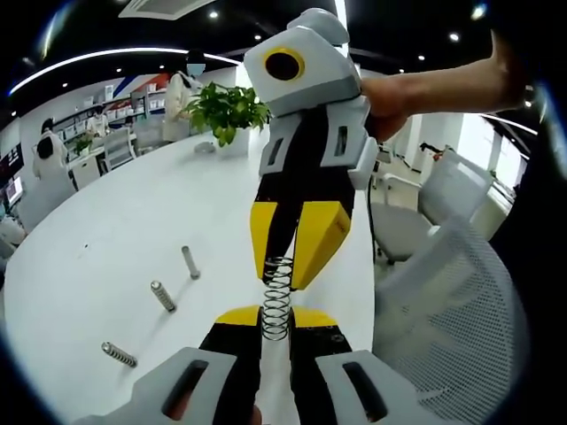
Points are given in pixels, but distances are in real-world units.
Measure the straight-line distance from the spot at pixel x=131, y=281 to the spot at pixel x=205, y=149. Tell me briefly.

The distance is about 29.9 inches.

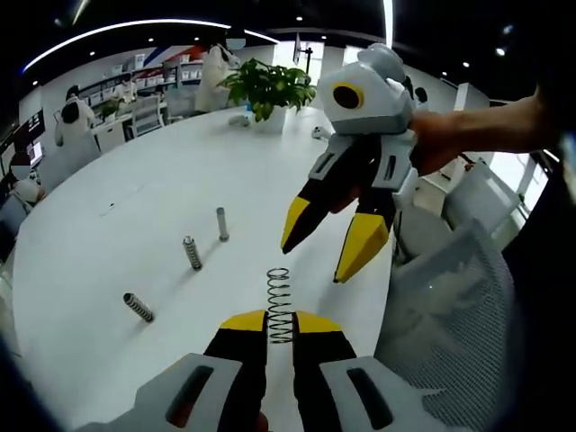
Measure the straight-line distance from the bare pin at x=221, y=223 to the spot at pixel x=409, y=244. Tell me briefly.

The distance is about 32.0 inches.

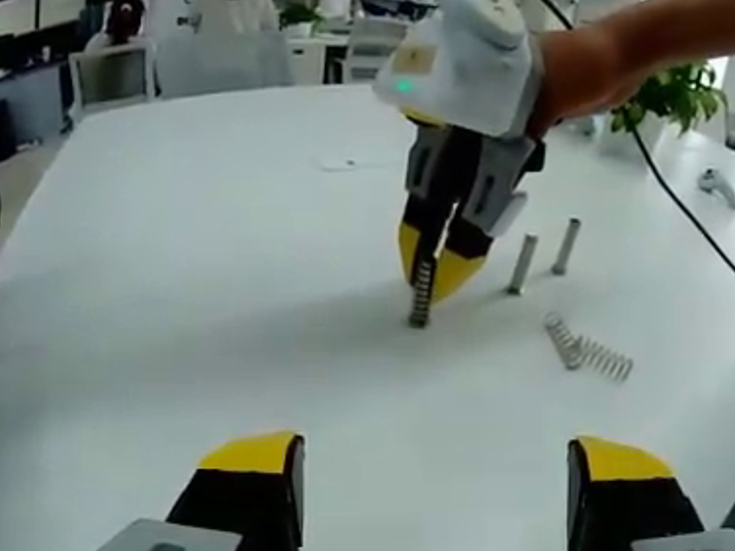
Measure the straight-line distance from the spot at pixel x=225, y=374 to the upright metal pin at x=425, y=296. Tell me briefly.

The distance is about 6.0 inches.

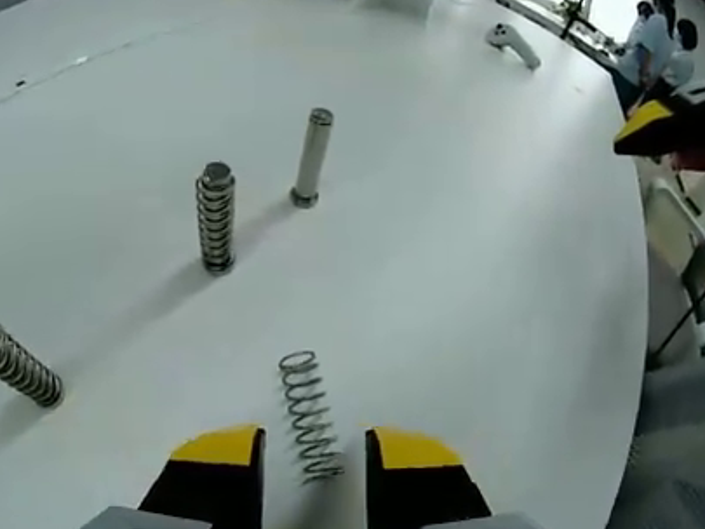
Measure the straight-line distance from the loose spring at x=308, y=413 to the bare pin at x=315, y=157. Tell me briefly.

The distance is about 4.9 inches.

